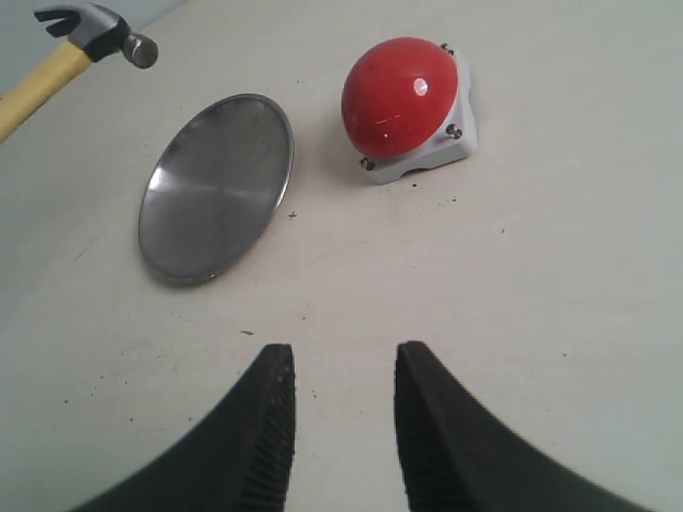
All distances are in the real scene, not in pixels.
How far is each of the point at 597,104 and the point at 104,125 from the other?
0.636 metres

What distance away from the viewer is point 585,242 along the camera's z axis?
0.316m

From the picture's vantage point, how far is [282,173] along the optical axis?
478 mm

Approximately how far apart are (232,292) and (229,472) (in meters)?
0.411

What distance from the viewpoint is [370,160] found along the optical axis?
1.319ft

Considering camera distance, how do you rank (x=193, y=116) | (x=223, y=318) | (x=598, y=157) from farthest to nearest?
1. (x=193, y=116)
2. (x=223, y=318)
3. (x=598, y=157)

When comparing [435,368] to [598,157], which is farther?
[598,157]

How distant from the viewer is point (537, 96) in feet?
1.221

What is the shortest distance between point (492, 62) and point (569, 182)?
0.408 ft

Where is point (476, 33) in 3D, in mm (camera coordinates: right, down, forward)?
(109, -163, 425)

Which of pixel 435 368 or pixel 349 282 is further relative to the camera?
pixel 349 282

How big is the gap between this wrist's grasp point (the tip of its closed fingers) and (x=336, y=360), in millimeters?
268

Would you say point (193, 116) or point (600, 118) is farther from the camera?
point (193, 116)

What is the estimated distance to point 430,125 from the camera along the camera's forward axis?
1.155 ft

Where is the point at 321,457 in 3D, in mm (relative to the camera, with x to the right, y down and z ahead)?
(-12, 151, 361)

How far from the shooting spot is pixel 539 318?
314 mm

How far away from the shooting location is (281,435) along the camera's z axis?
98 millimetres

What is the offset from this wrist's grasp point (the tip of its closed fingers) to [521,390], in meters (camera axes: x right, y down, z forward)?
(0.103, 0.055, 0.185)

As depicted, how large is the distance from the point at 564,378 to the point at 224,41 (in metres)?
0.536

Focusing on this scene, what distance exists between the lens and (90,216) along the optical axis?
66.2 cm

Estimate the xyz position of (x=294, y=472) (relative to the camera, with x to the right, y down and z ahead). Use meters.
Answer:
(-0.032, 0.164, 0.368)

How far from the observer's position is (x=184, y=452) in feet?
0.245

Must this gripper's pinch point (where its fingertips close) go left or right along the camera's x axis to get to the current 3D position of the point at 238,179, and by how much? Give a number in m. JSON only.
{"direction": "left", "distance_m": 0.102}

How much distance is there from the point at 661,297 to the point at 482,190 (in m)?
0.128

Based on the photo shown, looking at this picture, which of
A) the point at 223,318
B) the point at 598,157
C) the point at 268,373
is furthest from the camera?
the point at 223,318

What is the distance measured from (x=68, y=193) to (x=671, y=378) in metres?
0.712

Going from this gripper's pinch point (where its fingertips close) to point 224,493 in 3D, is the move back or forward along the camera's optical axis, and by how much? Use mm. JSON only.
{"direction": "back", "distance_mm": 56}
